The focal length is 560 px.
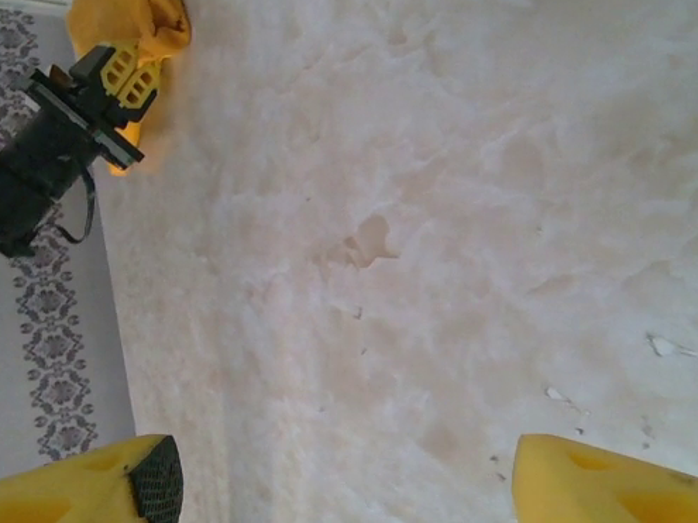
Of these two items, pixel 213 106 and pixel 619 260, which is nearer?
pixel 619 260

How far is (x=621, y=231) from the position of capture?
20.4cm

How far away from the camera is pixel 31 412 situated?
2.243ft

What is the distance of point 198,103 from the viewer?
0.459 meters

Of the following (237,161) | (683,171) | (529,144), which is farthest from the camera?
(237,161)

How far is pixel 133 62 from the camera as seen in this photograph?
453mm

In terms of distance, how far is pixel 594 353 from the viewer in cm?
21.8

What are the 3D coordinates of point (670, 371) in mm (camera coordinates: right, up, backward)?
(114, -39, -196)

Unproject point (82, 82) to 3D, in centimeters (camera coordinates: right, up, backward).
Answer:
(-20.9, 14.1, -42.8)

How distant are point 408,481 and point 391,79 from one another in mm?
219

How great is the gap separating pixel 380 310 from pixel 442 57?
0.452 feet

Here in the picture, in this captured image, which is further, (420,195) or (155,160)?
(155,160)

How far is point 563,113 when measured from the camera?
8.43 inches

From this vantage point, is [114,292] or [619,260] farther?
[114,292]

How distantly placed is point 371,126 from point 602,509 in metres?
0.255

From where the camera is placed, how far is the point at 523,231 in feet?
0.770

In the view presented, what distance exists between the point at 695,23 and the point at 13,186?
0.437 metres

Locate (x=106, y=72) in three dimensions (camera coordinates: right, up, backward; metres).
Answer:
(-0.194, 0.151, -0.437)

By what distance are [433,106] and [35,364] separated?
25.35 inches

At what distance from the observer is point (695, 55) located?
0.177 meters

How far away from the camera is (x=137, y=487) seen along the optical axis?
0.251 ft

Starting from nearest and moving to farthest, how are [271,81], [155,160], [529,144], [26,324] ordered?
[529,144] < [271,81] < [155,160] < [26,324]

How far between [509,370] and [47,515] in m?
0.212
